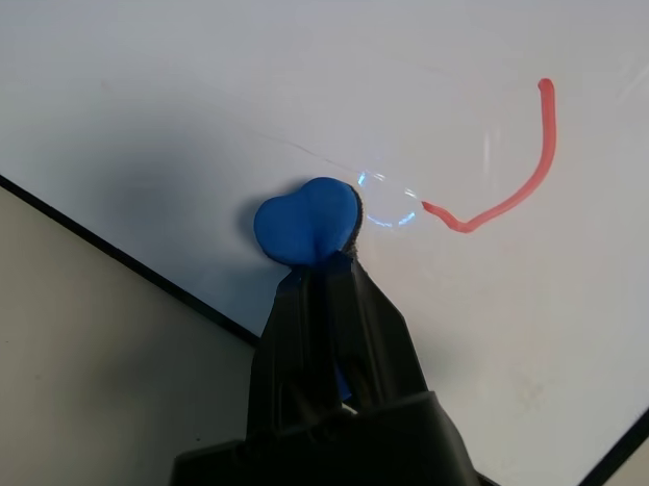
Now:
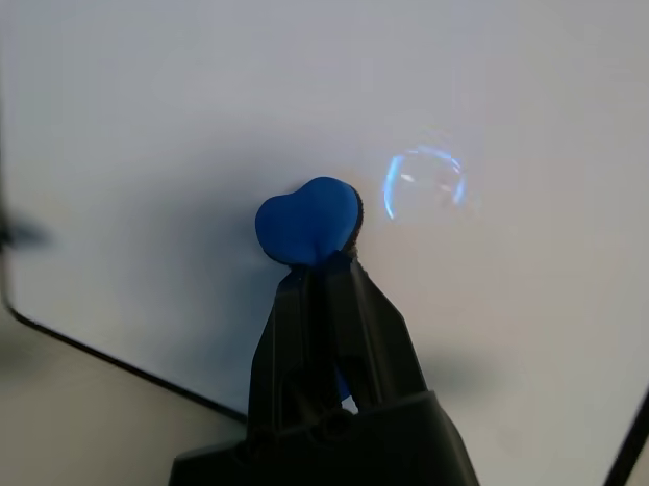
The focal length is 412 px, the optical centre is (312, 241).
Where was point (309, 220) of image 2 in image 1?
moved
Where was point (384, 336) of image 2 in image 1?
on the gripper
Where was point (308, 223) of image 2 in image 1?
moved
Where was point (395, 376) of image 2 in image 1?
on the gripper
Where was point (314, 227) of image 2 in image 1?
moved
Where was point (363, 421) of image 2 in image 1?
on the gripper
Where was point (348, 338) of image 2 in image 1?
on the gripper
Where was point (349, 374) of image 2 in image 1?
on the gripper
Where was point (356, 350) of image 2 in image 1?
on the gripper
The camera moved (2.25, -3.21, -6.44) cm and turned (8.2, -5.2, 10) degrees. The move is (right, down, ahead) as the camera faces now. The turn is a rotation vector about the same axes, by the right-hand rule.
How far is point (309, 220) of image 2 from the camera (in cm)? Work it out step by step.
Same point in image 1: it moved, so can't triangulate
Depth ≈ 13.3 cm
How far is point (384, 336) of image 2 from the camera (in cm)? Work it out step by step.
Same point in image 1: it moves with the camera, so can't triangulate
Depth ≈ 8.8 cm
